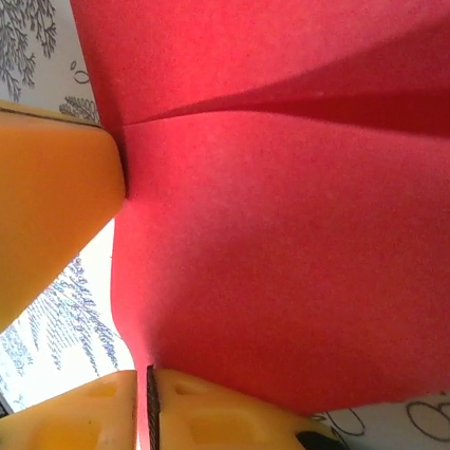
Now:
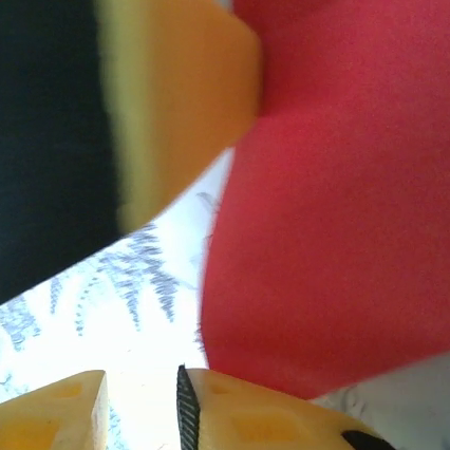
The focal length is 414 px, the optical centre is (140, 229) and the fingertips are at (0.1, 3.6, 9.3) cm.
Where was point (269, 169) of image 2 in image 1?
[150, 238]
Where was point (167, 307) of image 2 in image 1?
[110, 354]
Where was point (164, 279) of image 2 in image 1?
[103, 329]
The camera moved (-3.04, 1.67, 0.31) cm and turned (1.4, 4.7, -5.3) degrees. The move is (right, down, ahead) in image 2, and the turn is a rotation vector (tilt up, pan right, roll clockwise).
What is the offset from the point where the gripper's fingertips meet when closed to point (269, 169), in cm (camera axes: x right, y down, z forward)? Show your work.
In image 1: (150, 238)
Lens distortion: small
Without the rotation = (150, 238) rotated by (-1.4, -4.7, 5.3) degrees = (115, 247)
Parallax in x = 115 − 269 = -154 px
Pixels from centre = 115 − 140 = -25 px
Depth = (focal length × move right − pixels from centre × move ahead) / parallax = (414 × (-3.04) − (-25) × 0.31) / (-154) = (-1258.56 − (-7.75)) / (-154) = -1250.81 / (-154) = 8.1 cm
Right of the camera = (x − centre x) × depth / focal length = (269 − 140) × 8.1 / 414 = 2.5 cm
Down from the camera = (y − centre y) × depth / focal length = (169 − 229) × 8.1 / 414 = -1.2 cm
From the fingertips = (right, down, depth) − fingertips = (2.5, -1.2, 8.1) − (0.1, 3.6, 9.3) = (2.4, -4.8, -1.2) cm
Between the fingers? no
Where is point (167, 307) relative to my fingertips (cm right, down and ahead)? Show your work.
In image 1: (110, 354)
Lens distortion: small
Without the rotation = (110, 354) rotated by (-1.4, -4.7, 5.3) degrees = (63, 362)
Parallax in x = 63 − 167 = -104 px
Pixels from centre = 63 − 140 = -77 px
Depth = (focal length × move right − pixels from centre × move ahead) / parallax = (414 × (-3.04) − (-77) × 0.31) / (-104) = (-1258.56 − (-23.87)) / (-104) = -1234.69 / (-104) = 11.9 cm
Right of the camera = (x − centre x) × depth / focal length = (167 − 140) × 11.9 / 414 = 0.8 cm
Down from the camera = (y − centre y) × depth / focal length = (307 − 229) × 11.9 / 414 = 2.2 cm
From the fingertips = (right, down, depth) − fingertips = (0.8, 2.2, 11.9) − (0.1, 3.6, 9.3) = (0.7, -1.4, 2.6) cm
Between the fingers? no
